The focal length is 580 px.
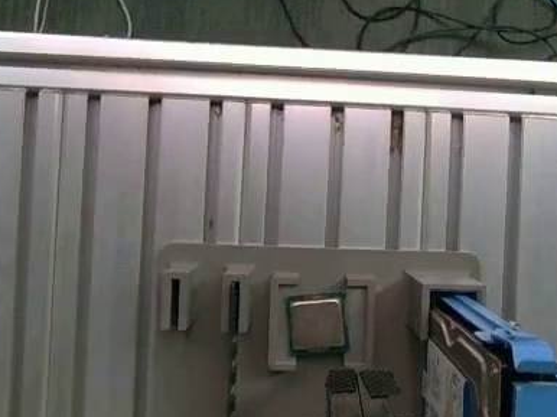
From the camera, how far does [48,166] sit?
38.3 cm

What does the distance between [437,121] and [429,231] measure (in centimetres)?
7.3

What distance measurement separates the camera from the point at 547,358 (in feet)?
0.697

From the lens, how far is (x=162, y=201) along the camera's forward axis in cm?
38.1

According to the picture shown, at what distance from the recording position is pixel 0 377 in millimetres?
387

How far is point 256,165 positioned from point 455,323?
0.163m

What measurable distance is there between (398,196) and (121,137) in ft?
0.611

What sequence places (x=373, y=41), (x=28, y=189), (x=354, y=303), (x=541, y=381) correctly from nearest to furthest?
(x=541, y=381)
(x=354, y=303)
(x=28, y=189)
(x=373, y=41)

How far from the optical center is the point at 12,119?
15.06 inches

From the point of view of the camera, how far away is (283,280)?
0.361 metres

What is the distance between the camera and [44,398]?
0.387 m

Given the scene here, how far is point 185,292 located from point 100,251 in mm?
71

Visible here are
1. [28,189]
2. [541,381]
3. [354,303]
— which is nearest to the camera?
[541,381]

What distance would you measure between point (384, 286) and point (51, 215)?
22.1 cm

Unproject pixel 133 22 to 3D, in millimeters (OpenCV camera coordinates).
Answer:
(-307, -397, 1220)

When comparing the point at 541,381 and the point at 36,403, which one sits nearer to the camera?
the point at 541,381

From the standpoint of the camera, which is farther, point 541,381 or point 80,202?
point 80,202

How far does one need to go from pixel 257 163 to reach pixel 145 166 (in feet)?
0.241

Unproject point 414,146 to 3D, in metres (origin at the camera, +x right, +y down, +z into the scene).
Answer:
(0.091, -0.041, 0.374)

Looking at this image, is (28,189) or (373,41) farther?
(373,41)

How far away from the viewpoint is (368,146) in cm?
37.6

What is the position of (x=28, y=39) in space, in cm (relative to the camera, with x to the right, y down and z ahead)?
(-16.3, -11.1, 37.9)

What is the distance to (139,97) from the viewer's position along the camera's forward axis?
0.380 meters
